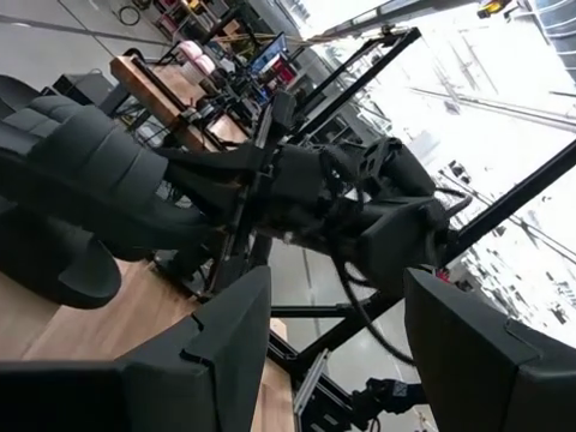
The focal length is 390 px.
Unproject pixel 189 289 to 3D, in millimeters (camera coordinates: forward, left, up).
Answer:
(805, 201, -151)

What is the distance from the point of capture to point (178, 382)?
51 mm

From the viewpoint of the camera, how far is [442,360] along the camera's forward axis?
77 millimetres

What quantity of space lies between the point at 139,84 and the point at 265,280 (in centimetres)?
176.5

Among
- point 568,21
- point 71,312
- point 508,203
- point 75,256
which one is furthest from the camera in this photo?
point 568,21

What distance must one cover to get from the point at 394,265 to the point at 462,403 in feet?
0.813

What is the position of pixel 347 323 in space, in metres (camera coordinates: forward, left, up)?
(0.876, -0.136, -0.245)

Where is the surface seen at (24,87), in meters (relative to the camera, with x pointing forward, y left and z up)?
(0.507, 0.333, 0.163)

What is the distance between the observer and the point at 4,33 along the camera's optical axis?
2831 millimetres

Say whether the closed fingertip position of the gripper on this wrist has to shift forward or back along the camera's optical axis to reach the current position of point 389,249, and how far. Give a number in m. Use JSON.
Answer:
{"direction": "forward", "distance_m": 0.203}

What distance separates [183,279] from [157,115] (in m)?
1.106

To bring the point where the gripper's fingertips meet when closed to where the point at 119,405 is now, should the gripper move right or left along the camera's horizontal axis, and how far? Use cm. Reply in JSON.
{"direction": "left", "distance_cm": 3.2}

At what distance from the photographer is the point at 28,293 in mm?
343

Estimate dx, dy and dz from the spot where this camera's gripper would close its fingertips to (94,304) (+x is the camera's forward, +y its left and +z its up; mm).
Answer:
(265, 198, -63)

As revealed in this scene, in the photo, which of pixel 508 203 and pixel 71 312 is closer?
pixel 71 312

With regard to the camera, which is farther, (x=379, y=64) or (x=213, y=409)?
(x=379, y=64)

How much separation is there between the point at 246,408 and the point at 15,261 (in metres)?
0.334

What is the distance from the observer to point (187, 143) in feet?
5.759

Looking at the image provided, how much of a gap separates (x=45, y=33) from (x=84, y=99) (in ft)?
6.482

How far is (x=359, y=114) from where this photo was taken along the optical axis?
5395mm

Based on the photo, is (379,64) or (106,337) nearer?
(106,337)

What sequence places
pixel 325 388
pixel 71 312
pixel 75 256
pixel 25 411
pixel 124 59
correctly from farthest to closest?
1. pixel 124 59
2. pixel 325 388
3. pixel 71 312
4. pixel 75 256
5. pixel 25 411

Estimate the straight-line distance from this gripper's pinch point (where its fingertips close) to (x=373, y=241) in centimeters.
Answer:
20.1

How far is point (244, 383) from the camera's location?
78 mm

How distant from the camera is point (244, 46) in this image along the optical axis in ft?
10.999

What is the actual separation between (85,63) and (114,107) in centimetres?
236.5

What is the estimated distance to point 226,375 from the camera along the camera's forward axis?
67mm
